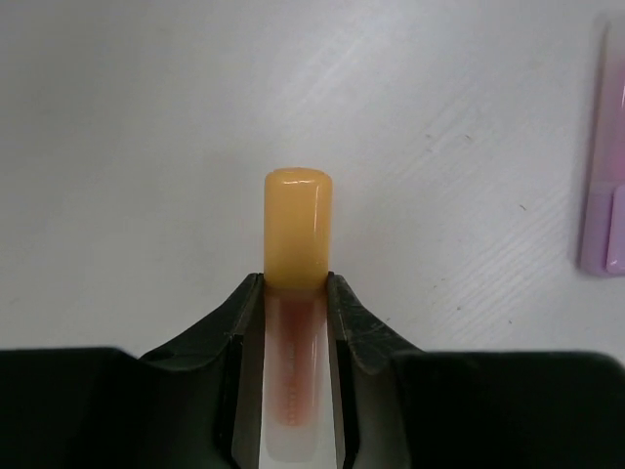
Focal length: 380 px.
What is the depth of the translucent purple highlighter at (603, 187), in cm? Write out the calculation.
Actual span ~ 9.2 cm
Edges: (603, 69), (603, 276)
Span in the image = 276 - 69 = 207 px
Distance = focal length * actual span / span in the image = 380 * 9.2 / 207 = 16.9 cm
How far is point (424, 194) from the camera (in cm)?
18.3
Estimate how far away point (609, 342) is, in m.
0.193
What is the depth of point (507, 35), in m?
0.166
